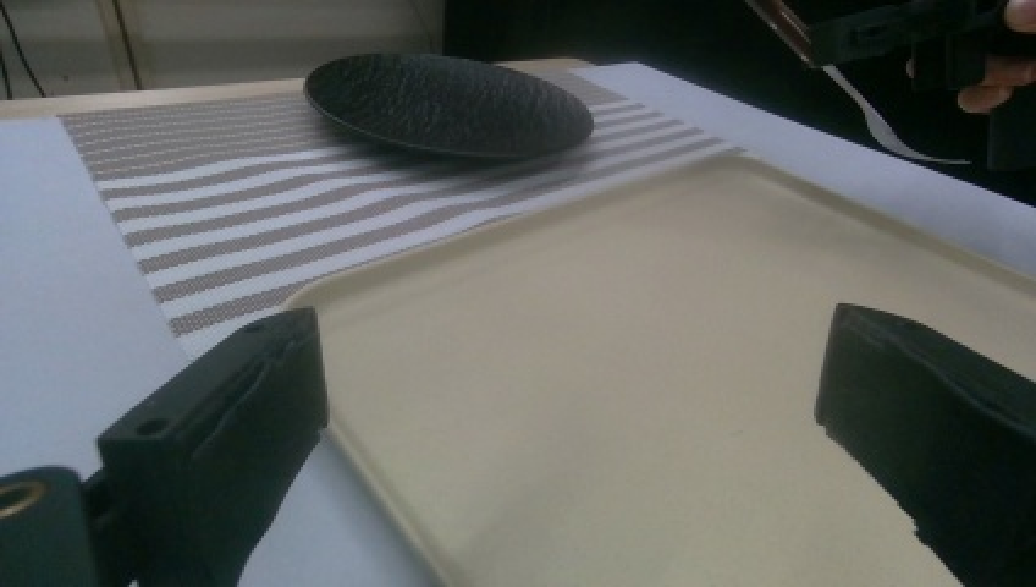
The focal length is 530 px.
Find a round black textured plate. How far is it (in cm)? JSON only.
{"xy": [441, 103], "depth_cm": 42.0}
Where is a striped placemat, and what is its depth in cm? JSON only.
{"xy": [257, 201], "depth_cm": 27.9}
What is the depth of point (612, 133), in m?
0.45
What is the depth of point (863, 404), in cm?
7.9
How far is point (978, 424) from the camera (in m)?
0.06
